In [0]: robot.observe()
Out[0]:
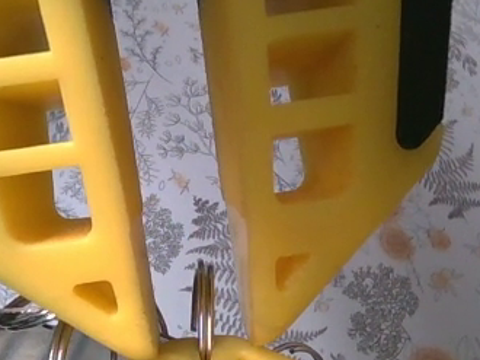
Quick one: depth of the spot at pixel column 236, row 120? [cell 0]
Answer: 0.073 meters
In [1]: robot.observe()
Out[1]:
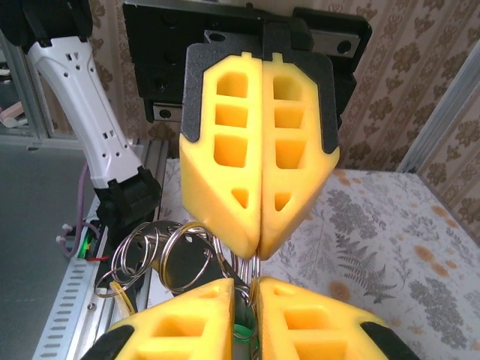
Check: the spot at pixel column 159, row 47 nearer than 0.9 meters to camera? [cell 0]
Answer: Yep
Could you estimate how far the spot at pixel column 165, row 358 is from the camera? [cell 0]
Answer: 0.084 meters
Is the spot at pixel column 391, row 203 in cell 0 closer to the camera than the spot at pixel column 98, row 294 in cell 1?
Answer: Yep
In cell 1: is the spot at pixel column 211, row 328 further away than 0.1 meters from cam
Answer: Nope
